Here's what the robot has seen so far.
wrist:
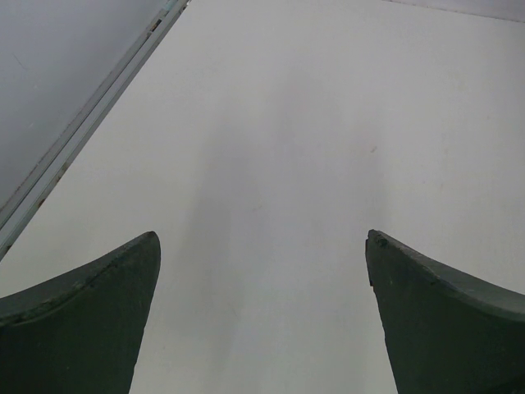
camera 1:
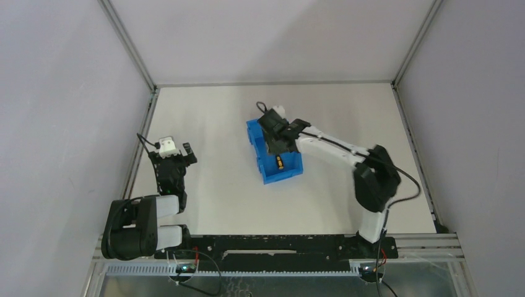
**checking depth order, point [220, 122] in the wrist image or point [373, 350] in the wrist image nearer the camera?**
point [373, 350] in the wrist image

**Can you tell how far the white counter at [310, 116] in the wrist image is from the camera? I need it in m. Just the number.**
0.32

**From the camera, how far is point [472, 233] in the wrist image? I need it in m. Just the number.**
0.26

